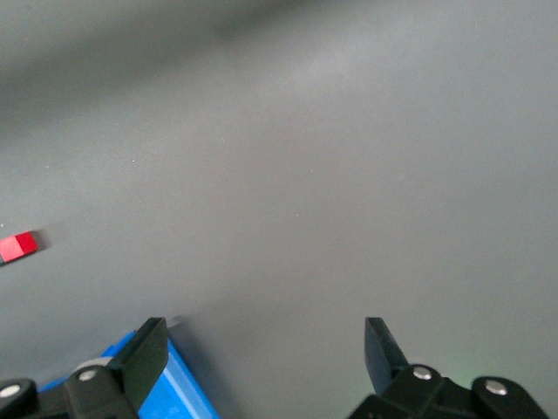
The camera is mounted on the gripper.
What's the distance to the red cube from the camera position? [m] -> 0.569 metres
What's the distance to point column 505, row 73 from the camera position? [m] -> 0.553 metres
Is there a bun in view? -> nope
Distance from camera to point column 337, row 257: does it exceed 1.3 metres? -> nope
